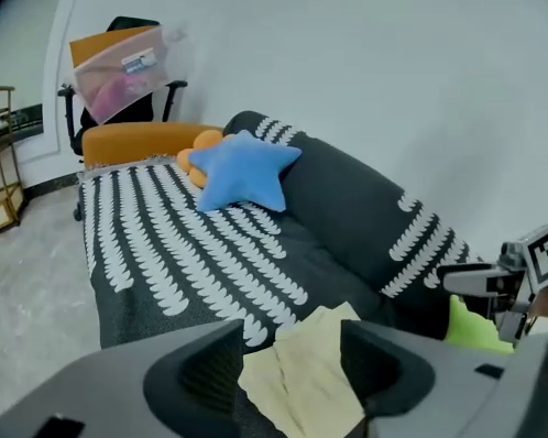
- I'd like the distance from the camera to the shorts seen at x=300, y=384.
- Approximately 0.172 m.
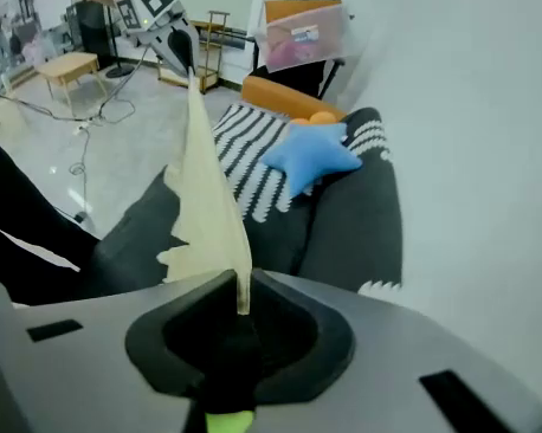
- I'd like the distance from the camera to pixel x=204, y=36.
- Approximately 1.042 m.
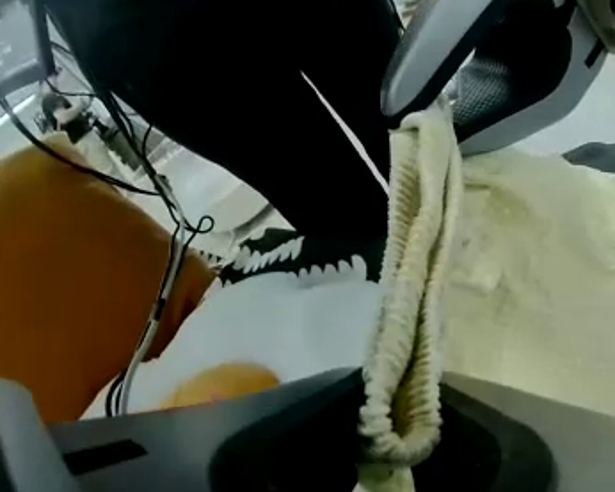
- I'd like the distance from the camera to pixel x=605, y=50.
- Approximately 0.056 m.
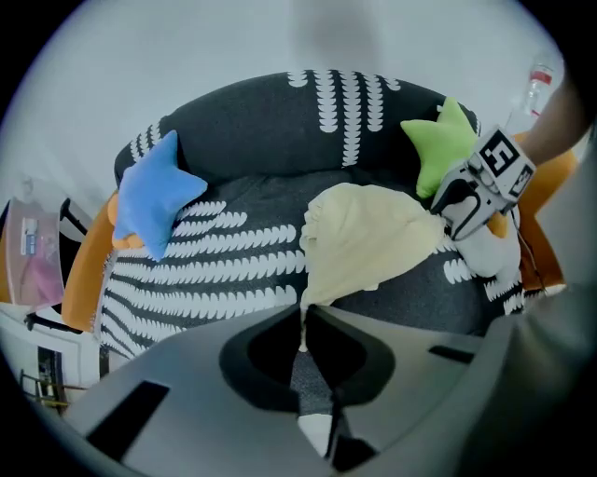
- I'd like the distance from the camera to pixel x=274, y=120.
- Approximately 0.296 m.
